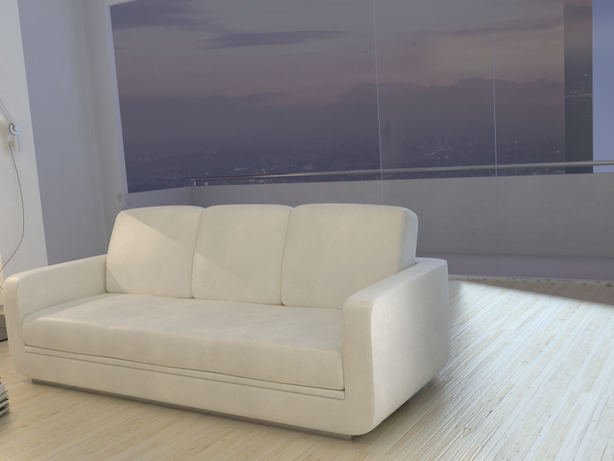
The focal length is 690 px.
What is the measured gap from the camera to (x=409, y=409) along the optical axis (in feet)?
9.52

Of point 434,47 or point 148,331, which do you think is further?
point 434,47

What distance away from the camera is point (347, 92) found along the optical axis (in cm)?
1113

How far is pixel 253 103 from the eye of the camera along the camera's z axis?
10932 millimetres

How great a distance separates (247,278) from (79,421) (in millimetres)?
1015

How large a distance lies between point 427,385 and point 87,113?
5.59m

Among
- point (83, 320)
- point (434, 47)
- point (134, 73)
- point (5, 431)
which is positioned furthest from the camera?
point (134, 73)

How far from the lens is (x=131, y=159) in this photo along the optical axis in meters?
10.8

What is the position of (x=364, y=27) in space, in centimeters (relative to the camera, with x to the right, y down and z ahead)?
(93, -325, 1106)

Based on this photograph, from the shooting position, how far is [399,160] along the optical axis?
18.9 feet

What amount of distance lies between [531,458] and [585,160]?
3182 millimetres

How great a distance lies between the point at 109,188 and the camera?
7.59m

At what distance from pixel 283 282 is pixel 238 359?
0.63 m

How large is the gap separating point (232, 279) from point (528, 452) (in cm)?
169

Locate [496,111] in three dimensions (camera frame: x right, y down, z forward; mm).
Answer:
(1468, -917, 5286)

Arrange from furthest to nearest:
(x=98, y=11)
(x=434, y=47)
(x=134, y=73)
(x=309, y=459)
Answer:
(x=134, y=73) → (x=98, y=11) → (x=434, y=47) → (x=309, y=459)

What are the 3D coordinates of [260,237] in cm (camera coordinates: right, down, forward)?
(-23, 4, 347)

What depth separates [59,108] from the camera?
23.6 feet

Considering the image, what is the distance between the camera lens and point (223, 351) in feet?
9.40

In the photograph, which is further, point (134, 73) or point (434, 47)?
point (134, 73)

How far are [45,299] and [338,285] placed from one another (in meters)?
1.64

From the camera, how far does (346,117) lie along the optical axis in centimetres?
1117
